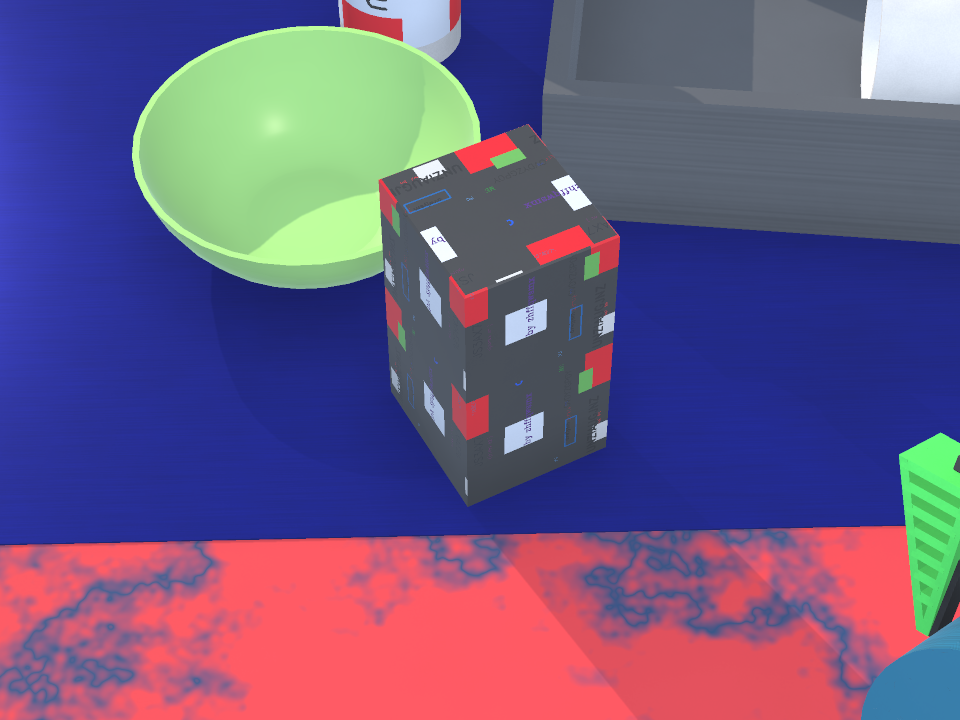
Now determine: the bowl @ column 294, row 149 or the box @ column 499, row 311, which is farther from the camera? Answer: bowl
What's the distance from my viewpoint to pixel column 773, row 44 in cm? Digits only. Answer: 101.0
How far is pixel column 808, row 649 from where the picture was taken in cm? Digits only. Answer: 78.4
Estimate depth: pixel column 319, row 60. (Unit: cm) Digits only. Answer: 95.2
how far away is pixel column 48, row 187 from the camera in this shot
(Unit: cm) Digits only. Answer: 95.1
